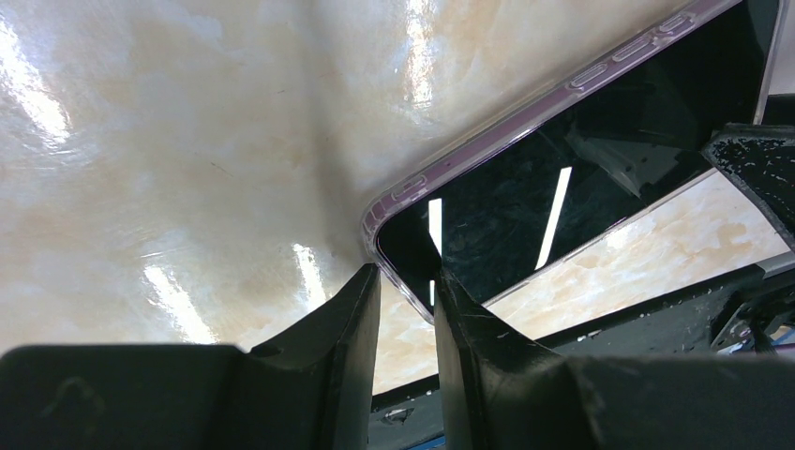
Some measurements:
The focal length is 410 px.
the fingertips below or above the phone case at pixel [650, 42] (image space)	below
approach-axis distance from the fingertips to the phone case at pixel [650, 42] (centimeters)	4
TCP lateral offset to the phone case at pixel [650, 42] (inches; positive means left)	-3
